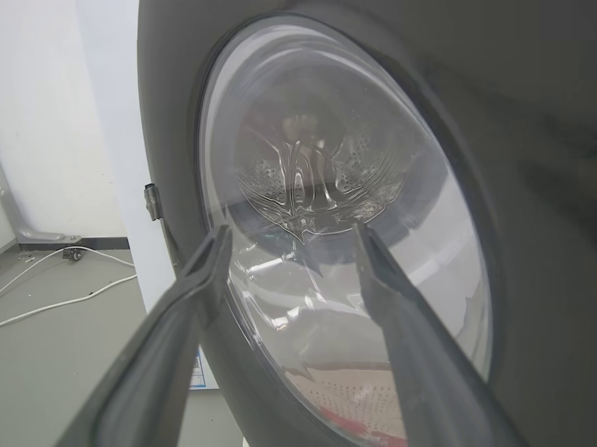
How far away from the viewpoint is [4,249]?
100.7 cm

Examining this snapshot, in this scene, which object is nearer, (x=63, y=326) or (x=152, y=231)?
(x=152, y=231)

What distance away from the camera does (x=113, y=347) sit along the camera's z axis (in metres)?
0.734

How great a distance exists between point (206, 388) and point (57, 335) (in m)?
0.465

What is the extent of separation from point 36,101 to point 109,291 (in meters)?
0.610

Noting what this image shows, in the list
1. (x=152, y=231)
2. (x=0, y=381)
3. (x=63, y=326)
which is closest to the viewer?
(x=152, y=231)

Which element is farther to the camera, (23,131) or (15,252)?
(15,252)

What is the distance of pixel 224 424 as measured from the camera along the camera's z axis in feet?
1.908

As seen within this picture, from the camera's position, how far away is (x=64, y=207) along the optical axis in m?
1.036

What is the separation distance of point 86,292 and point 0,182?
0.492 meters

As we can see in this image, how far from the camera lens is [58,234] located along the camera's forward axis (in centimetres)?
107.2

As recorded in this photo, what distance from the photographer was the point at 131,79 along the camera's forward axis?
350 mm

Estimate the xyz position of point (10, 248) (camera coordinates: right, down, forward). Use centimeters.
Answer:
(-102.4, 8.8, 104.7)

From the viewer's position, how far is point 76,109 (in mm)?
884

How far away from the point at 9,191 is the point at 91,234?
29.0cm

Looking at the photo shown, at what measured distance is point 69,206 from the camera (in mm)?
1037

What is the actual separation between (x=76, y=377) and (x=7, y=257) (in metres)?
0.703

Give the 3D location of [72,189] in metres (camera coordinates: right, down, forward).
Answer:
(-0.762, -0.116, 1.006)

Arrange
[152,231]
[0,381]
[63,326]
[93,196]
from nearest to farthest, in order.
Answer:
[152,231]
[0,381]
[63,326]
[93,196]

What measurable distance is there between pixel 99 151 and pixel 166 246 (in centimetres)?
71.7

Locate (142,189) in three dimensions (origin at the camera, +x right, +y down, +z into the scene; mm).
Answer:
(-213, -46, 412)

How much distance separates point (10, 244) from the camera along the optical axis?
1.027m

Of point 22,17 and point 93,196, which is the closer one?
point 22,17
